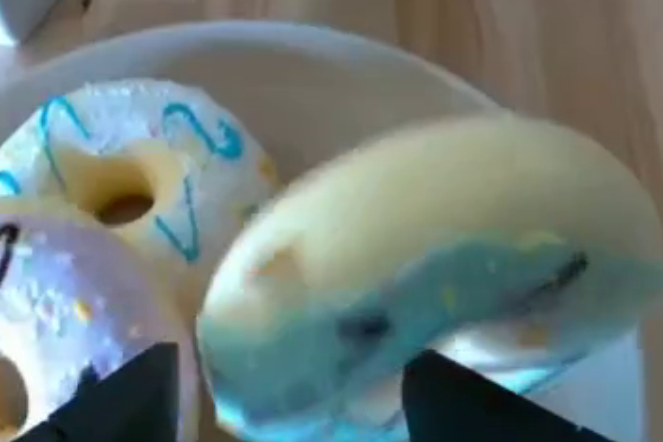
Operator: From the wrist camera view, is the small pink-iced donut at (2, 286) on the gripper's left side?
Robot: Yes.
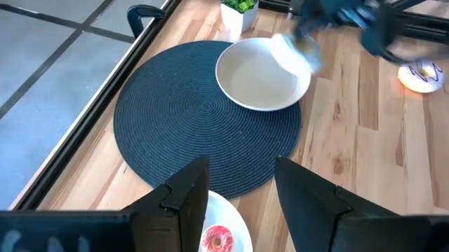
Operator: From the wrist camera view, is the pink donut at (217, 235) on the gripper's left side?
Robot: Yes.
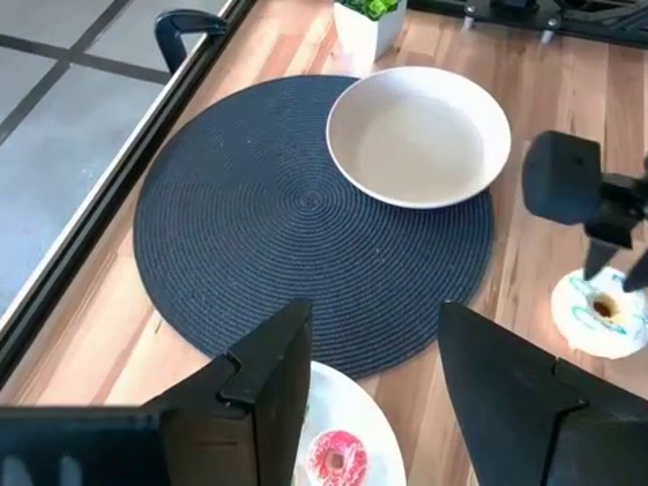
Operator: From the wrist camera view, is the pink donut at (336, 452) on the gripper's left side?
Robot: Yes.
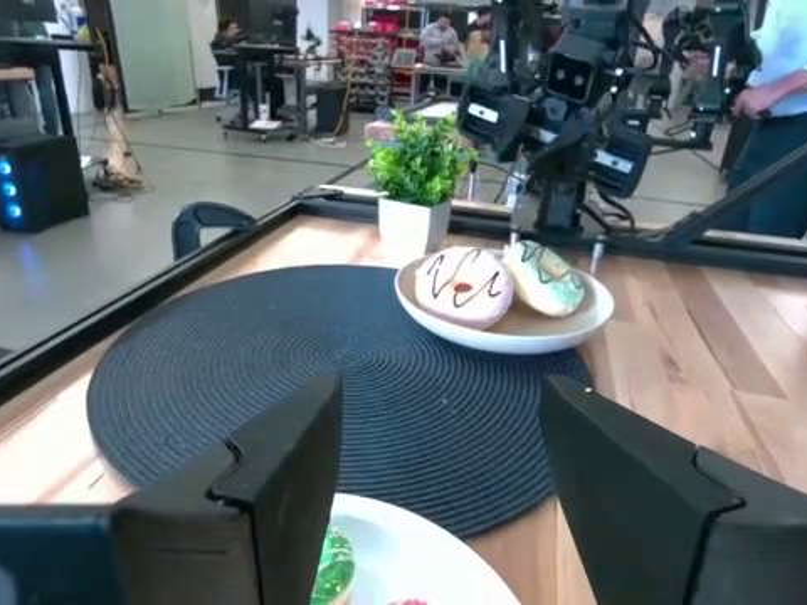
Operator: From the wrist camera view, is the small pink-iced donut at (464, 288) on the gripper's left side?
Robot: No.
